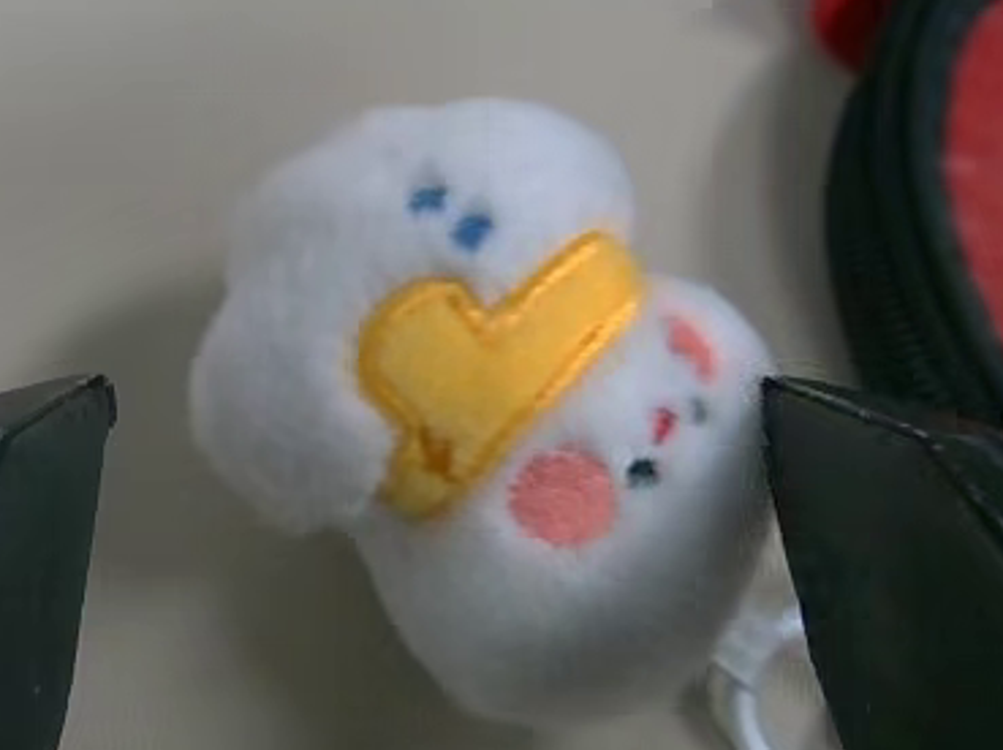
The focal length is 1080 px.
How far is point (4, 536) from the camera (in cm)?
7.4
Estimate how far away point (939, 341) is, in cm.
13.2
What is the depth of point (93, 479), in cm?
10.4
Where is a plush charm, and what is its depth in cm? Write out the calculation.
Pixel: (482, 392)
Edges: (269, 175), (730, 608)
Apparent size = √((730 − 269)² + (608 − 175)²) = 632 px
Actual size ≈ 6.1 cm
Depth = focal length × actual size ÷ apparent size = 1080 × 6.1 ÷ 632 = 10.4 cm
